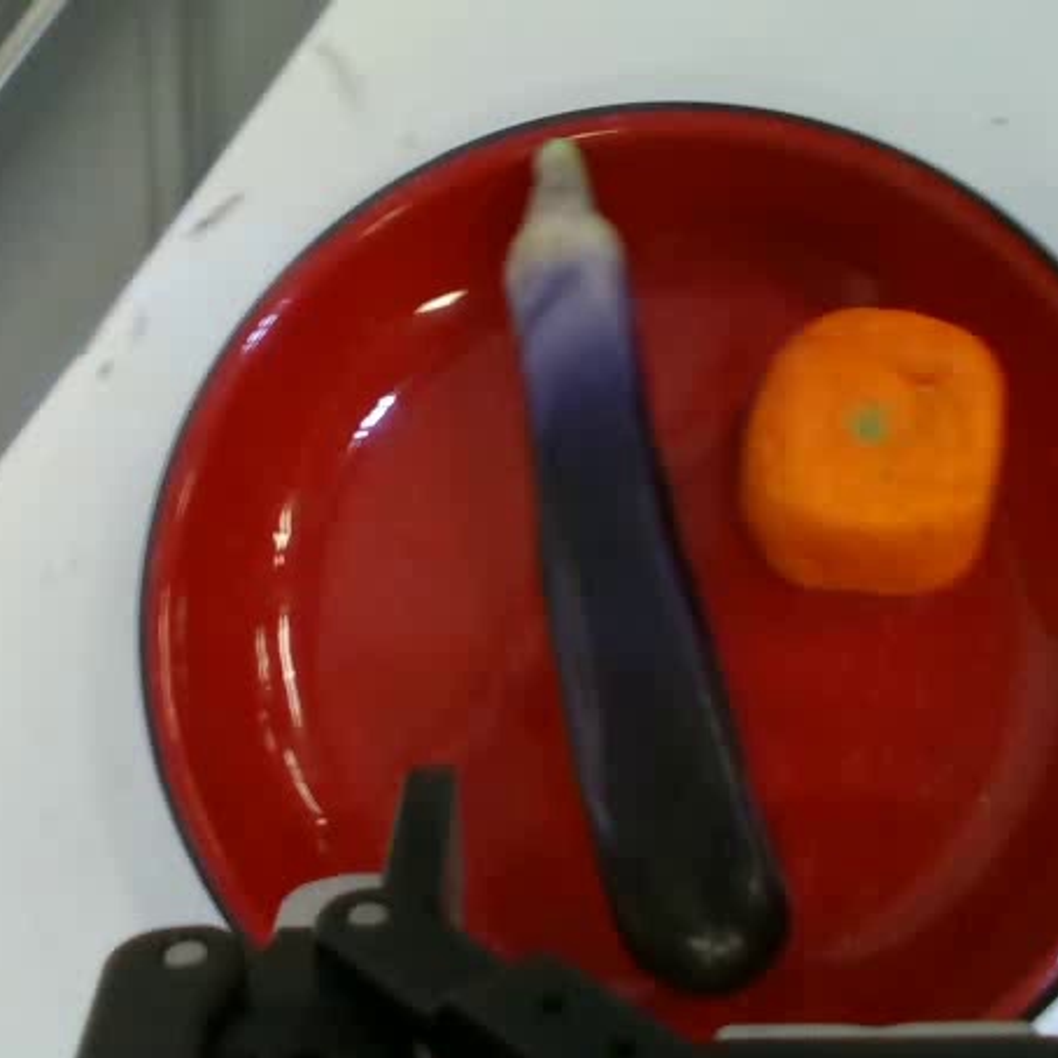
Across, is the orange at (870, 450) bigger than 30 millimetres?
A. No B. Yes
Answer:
B.
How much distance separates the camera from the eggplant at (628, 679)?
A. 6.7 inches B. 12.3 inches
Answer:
B.
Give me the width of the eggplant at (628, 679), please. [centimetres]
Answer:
3.2 centimetres
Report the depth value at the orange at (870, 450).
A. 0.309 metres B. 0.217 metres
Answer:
A.
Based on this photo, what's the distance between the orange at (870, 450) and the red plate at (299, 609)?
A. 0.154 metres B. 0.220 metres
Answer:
A.
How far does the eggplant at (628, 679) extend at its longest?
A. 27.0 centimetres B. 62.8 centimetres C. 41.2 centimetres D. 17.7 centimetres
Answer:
D.
